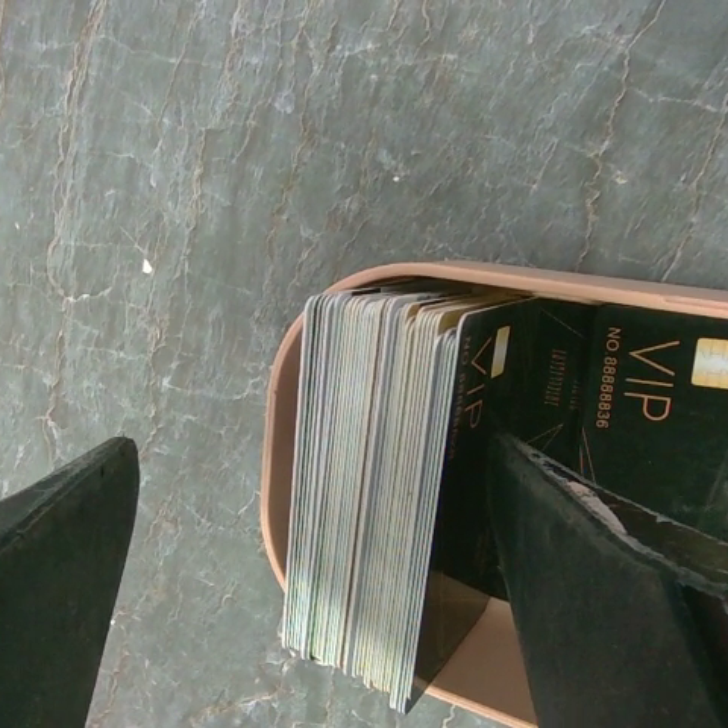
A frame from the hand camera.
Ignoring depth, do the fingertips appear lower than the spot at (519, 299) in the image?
yes

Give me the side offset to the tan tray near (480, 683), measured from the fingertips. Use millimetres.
right: 40

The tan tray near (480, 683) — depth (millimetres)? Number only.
157

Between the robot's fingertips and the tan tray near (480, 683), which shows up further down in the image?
the tan tray near (480, 683)

